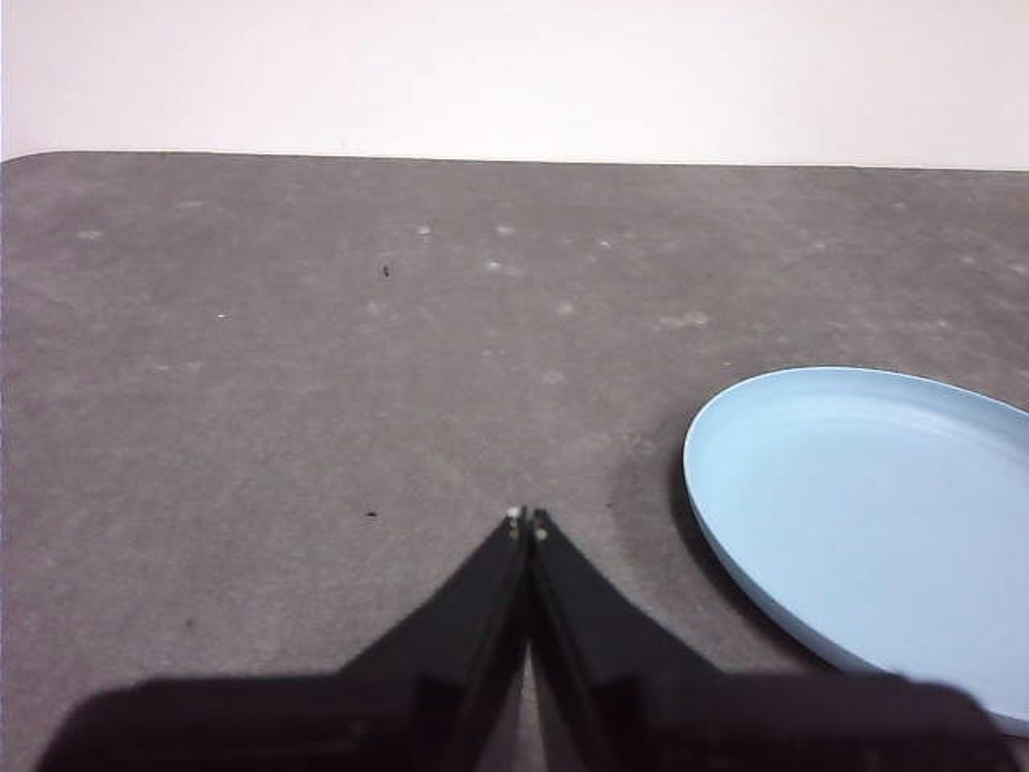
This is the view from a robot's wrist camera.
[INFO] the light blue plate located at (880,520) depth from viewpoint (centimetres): 31.0
